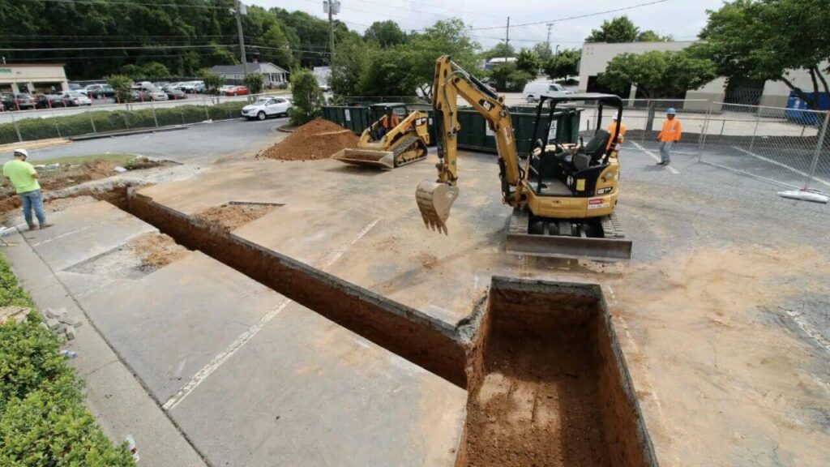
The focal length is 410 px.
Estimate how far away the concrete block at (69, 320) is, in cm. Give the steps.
Opposite edges: (60, 315), (80, 326)
Physical size ≈ 31.0 cm
Apparent size = √((80 − 60)² + (326 − 315)²) = 23 px
Depth = focal length × physical size ÷ apparent size = 410 × 31.0 ÷ 23 = 552.6 cm
